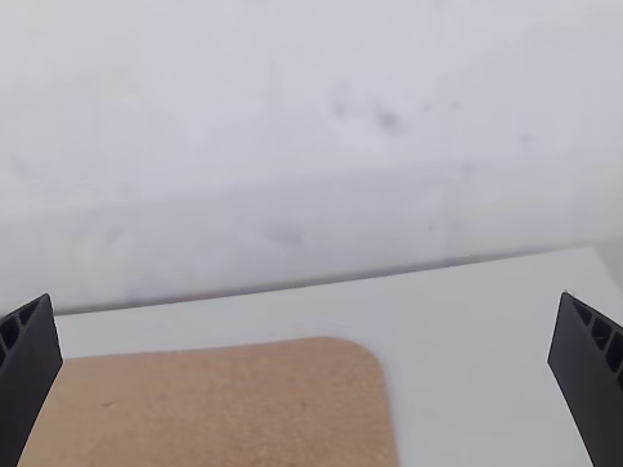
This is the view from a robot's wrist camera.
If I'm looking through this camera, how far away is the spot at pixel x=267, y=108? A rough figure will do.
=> 0.75 m, roughly.
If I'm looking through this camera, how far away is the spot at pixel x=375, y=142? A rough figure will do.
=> 0.78 m, roughly.
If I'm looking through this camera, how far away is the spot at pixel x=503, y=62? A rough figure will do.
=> 0.73 m, roughly.
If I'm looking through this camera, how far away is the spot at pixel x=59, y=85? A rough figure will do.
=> 0.72 m, roughly.
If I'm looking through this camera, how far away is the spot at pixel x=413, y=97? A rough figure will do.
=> 0.75 m, roughly.
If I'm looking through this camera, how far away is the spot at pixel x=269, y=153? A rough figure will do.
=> 0.78 m, roughly.
